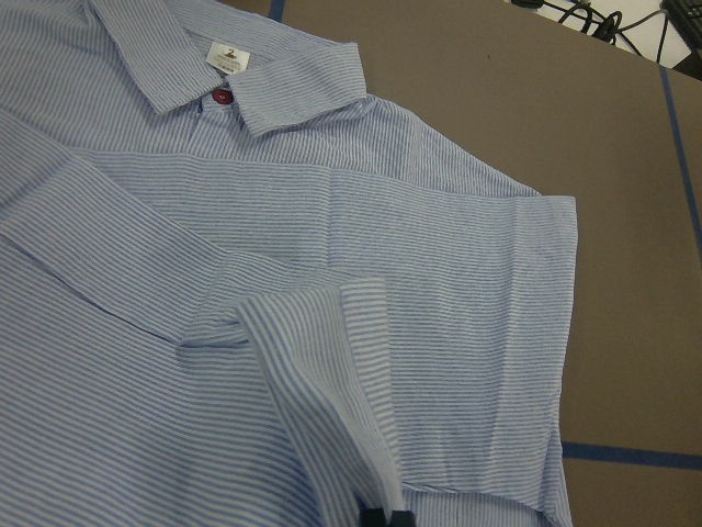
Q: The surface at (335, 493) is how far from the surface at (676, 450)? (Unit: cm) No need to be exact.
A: ~30cm
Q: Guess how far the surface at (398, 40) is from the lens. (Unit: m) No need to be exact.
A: ~0.41m
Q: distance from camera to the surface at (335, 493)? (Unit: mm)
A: ~179mm
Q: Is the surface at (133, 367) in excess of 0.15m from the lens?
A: yes
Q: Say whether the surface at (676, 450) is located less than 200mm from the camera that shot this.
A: no
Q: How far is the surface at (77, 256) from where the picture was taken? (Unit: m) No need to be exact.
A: ~0.26m
